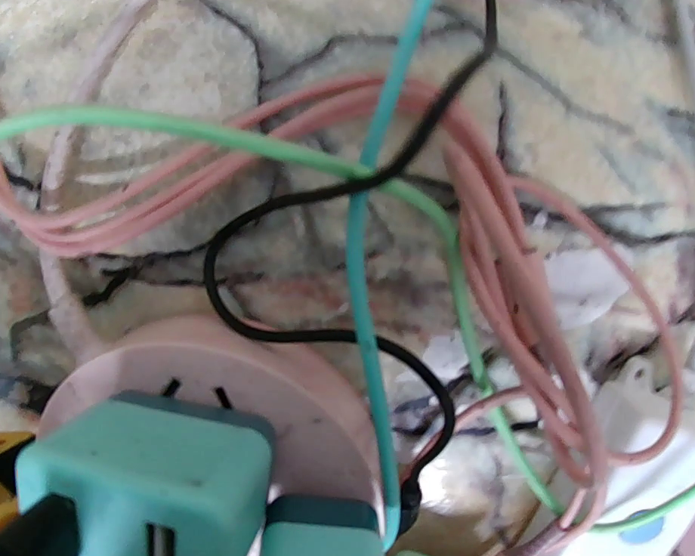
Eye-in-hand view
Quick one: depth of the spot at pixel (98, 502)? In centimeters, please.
About 6.8 cm.
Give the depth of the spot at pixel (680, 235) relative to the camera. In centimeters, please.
About 13.5 cm.
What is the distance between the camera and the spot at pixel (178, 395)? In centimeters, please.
About 11.2 cm.
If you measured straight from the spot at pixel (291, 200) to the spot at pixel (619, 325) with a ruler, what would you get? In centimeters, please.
About 10.5 cm.
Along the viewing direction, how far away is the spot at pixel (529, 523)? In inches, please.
About 6.0 in.
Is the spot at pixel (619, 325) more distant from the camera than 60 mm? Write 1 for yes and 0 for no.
1
